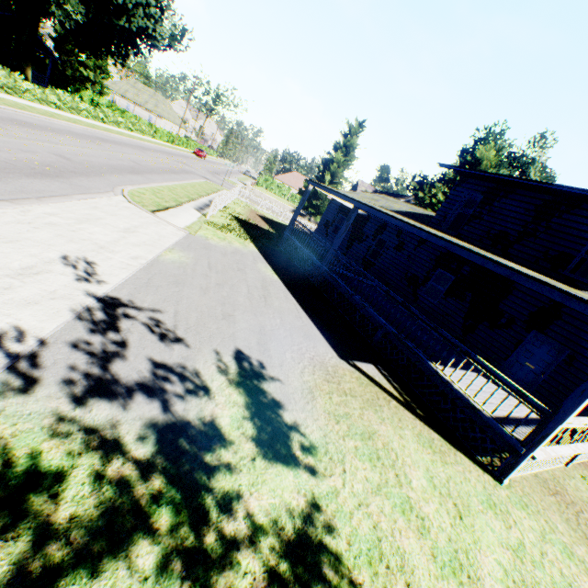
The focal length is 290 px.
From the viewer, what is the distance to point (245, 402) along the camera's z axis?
5215 mm

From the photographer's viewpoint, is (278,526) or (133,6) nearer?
(278,526)

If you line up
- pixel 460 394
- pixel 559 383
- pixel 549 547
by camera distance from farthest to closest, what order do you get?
pixel 559 383, pixel 460 394, pixel 549 547

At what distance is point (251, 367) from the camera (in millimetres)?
6215

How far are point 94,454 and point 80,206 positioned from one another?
8.74 metres

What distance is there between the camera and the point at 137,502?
3.15 m

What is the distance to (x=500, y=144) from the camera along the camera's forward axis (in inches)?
1811

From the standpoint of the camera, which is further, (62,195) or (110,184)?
(110,184)

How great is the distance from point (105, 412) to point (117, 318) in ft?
7.23

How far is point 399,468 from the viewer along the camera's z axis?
562 cm

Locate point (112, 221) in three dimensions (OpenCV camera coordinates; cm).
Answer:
(-575, -228, 931)

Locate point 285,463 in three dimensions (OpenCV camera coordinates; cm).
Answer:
(-13, 259, 448)

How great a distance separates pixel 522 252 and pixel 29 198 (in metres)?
17.1

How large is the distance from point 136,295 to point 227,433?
3842mm

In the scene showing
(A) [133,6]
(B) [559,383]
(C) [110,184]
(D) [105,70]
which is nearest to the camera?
(B) [559,383]

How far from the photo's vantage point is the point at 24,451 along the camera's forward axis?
307 centimetres

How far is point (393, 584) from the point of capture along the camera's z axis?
144 inches

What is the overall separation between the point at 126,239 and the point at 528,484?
41.7ft

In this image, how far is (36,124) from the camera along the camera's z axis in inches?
652

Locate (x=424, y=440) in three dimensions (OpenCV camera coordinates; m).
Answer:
(3.07, 3.44, 6.90)

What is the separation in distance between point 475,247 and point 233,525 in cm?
1110

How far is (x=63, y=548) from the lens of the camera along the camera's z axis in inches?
102

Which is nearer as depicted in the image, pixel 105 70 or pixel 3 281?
pixel 3 281
